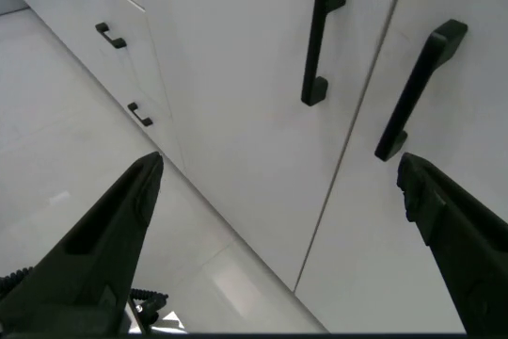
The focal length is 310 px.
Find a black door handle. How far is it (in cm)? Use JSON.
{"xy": [443, 41], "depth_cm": 15.0}
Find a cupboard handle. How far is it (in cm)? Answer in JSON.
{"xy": [103, 28], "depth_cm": 66.4}
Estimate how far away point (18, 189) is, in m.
0.922
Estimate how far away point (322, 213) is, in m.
0.365
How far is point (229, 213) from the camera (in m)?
0.670
